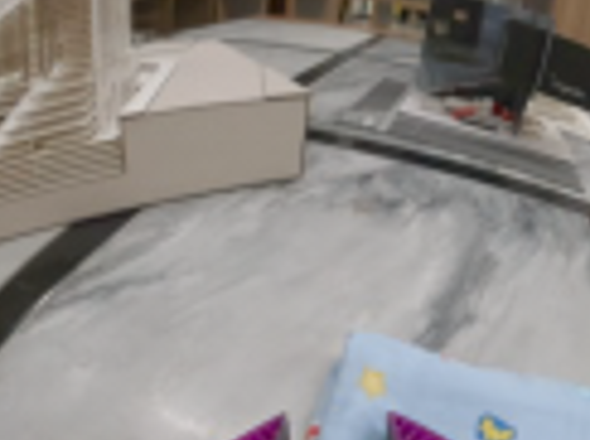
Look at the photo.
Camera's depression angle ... 33 deg
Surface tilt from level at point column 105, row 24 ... 89 deg
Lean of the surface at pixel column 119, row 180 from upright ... 2 deg
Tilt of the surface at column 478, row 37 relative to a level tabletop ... 89 deg
